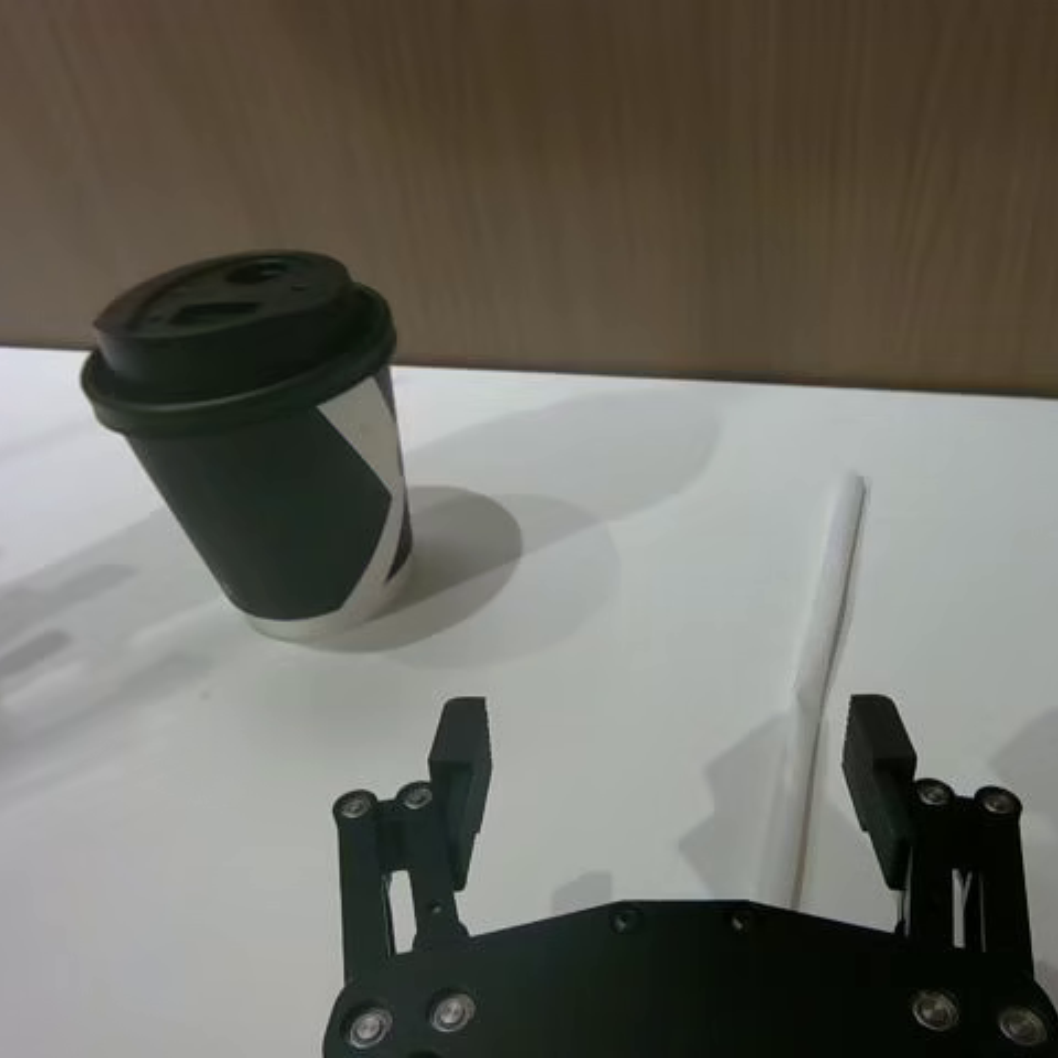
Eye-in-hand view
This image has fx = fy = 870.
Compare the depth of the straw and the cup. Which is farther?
The straw lies farther out.
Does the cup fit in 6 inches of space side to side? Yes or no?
Yes.
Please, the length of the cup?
5 inches, roughly.
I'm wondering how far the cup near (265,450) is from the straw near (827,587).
Somewhere around 7 inches.
